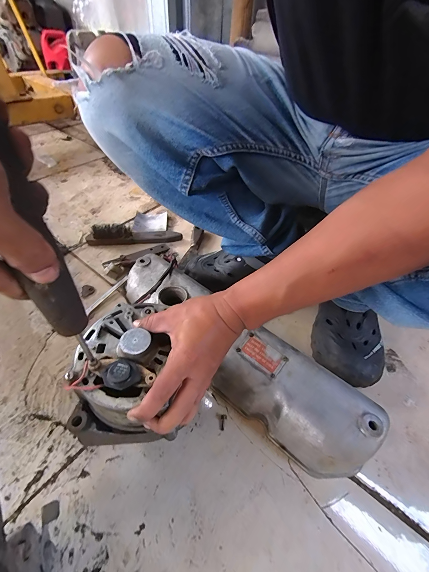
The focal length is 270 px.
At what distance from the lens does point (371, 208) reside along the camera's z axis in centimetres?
21.4

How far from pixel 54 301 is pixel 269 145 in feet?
1.020

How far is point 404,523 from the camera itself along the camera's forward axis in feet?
1.079

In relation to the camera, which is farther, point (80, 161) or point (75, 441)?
point (80, 161)

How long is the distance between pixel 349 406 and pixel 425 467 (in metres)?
0.156

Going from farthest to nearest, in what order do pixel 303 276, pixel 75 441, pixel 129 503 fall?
pixel 75 441 > pixel 129 503 > pixel 303 276

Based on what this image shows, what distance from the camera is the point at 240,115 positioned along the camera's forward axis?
324 millimetres

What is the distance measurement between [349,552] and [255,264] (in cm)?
41.3

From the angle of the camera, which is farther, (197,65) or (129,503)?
(129,503)

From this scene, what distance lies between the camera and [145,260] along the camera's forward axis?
51.9 cm

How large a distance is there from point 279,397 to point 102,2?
1697mm

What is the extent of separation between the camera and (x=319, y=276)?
235mm

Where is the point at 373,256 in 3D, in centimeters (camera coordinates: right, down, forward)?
(12.5, -2.4, 21.0)

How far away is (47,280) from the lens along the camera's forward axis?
0.605 feet

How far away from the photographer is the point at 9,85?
93.9 centimetres

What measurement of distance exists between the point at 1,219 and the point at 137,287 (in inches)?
13.97

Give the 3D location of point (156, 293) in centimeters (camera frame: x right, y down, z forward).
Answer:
(-10.1, 1.4, 46.6)

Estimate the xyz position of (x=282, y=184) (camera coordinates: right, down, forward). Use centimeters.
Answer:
(10.4, -15.5, 40.7)

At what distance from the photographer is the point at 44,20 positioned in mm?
1295

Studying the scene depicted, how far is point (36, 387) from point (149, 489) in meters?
0.236

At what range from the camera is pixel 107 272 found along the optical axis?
0.574m

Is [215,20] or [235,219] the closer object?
[235,219]

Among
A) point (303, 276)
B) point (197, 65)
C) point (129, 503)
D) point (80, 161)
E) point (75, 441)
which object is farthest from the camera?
point (80, 161)
